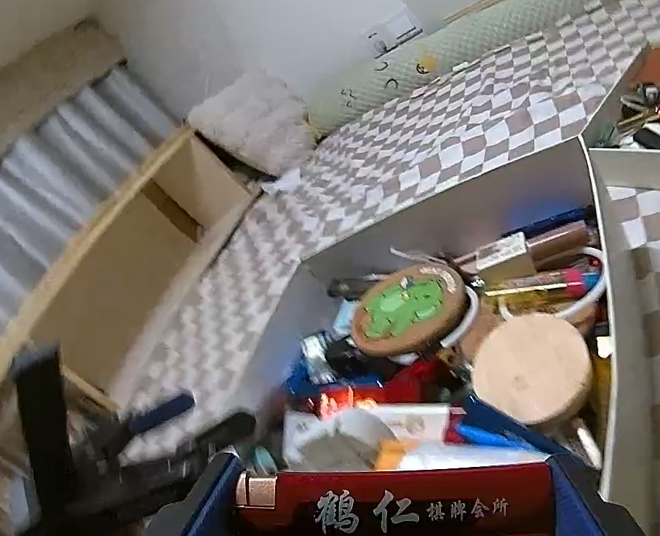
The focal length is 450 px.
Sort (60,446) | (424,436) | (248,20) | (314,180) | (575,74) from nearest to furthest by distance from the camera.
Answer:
(60,446), (424,436), (575,74), (314,180), (248,20)

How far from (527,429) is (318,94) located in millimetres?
1235

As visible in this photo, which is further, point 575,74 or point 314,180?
point 314,180

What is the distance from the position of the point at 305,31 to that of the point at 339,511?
4.425ft

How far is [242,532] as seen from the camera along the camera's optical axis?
0.09m

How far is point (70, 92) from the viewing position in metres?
1.20

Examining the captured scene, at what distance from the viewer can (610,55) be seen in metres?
0.57

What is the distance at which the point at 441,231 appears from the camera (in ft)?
1.24

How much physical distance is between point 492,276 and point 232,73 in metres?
1.32

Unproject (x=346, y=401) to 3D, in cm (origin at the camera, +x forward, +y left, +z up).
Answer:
(29.1, -1.0, -8.9)

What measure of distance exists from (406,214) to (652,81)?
1.165ft

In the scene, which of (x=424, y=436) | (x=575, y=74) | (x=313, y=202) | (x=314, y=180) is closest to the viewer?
(x=424, y=436)

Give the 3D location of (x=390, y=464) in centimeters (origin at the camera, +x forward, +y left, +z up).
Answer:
(21.0, -2.9, -9.9)

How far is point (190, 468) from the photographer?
0.21 meters

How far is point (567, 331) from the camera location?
0.22 m

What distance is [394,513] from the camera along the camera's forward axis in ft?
0.29

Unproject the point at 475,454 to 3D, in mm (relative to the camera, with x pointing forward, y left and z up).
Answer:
(183, -65, -84)

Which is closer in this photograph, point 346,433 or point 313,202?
point 346,433

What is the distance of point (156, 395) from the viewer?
0.78 metres

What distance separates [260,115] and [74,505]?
3.688ft

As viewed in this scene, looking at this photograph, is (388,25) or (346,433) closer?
(346,433)

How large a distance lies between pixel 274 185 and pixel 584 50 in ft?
2.58

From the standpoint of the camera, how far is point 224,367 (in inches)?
27.01
